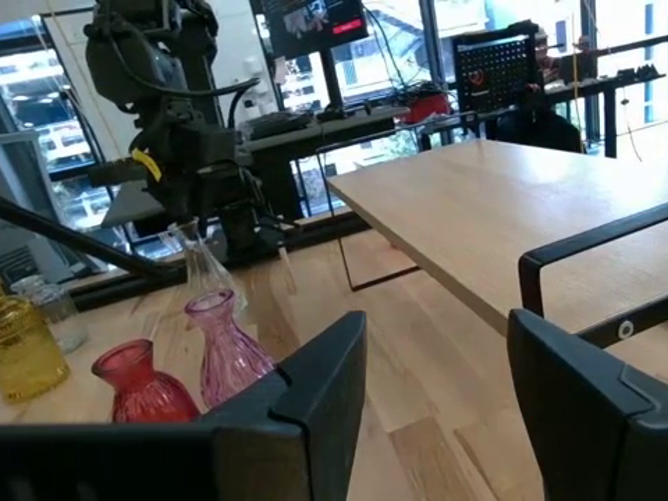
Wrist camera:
distance camera the red vase @ (152,401)
Roughly is fine. Tell me briefly. Maybe 29 centimetres.
How much should the claw move across and up or down to aim at the red vase @ (152,401)? Roughly is fine. Tell me briefly. The offset is 17 centimetres left and 14 centimetres down.
